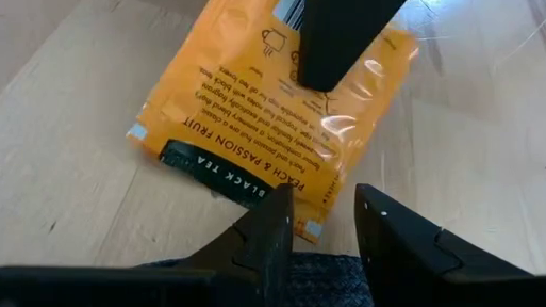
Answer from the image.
The lateral offset of the orange tea sachet at (247, 104) from the gripper fingertips is 0.021 m left.
In this image, the depth of the orange tea sachet at (247, 104) is roughly 0.110 m.
For the fingers to point right at the orange tea sachet at (247, 104), the wrist-cam view says move up.
